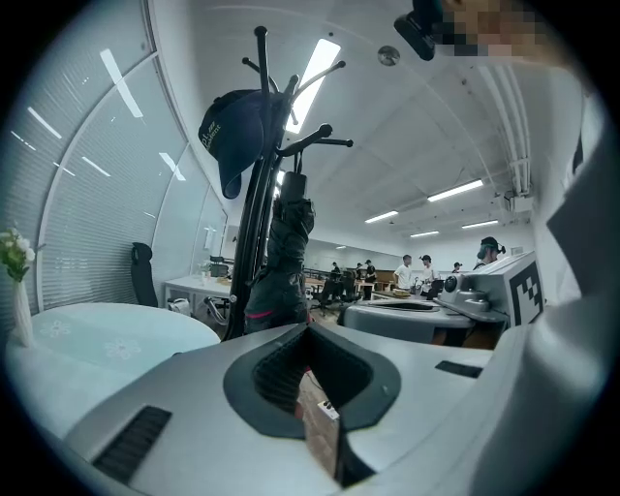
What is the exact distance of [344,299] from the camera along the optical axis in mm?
3805

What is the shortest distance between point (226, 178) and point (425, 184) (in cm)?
421.3

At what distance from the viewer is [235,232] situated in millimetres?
3692

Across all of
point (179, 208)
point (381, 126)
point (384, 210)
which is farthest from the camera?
point (384, 210)

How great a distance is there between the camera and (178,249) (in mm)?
1556

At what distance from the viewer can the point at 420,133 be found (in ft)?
5.641

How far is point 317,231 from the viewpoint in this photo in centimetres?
424.4

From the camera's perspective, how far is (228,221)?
3664 millimetres

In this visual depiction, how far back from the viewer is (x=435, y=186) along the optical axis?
280.3 centimetres

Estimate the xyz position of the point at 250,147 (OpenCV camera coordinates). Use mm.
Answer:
(-90, -152, 187)

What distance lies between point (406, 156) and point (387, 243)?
10.047 feet

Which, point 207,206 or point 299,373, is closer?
point 299,373

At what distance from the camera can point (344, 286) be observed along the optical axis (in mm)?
3787

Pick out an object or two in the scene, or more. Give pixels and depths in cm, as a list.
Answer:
- coat rack (255, 193): 23.1 cm
- umbrella (281, 261): 17.8 cm

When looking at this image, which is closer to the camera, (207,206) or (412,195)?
(207,206)

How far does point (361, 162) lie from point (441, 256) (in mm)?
4489

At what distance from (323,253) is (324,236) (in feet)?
1.654

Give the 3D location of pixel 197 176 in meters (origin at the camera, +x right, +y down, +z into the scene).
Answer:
(-1.612, -1.023, 1.664)
